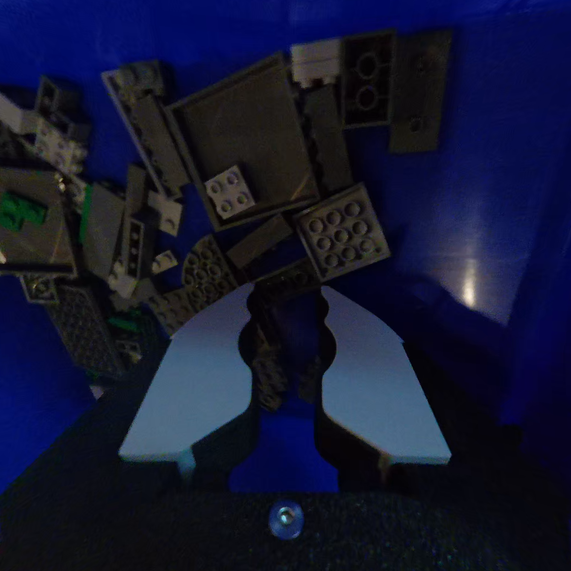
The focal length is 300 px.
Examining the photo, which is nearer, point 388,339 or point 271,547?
point 271,547

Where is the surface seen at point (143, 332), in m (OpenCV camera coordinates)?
(-0.082, 0.029, 0.176)

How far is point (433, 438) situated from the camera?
0.063 meters

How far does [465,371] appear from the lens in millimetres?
149

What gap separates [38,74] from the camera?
0.408 feet

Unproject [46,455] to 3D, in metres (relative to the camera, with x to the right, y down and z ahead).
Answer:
(-0.048, 0.035, 0.060)

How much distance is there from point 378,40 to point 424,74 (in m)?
0.018

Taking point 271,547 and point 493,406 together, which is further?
point 493,406

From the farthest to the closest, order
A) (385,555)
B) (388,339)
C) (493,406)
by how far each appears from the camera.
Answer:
(493,406)
(388,339)
(385,555)

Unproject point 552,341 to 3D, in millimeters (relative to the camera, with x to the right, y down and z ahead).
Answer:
(111, 24, 122)

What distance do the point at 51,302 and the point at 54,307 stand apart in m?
0.012

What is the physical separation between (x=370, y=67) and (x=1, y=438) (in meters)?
0.248

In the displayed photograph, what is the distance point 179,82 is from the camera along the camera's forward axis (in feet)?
0.404

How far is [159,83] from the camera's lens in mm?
117

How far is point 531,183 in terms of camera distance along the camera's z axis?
0.111 metres

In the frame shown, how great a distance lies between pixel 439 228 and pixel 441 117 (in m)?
0.040

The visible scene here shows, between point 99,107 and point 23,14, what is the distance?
49 mm

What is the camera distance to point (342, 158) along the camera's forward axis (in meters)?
0.114

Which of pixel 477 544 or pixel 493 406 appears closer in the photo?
pixel 477 544

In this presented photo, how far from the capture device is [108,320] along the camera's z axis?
0.174m

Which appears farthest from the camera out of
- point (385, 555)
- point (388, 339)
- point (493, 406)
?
point (493, 406)

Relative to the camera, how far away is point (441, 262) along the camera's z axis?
13.0 centimetres

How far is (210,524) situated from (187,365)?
1.70 inches
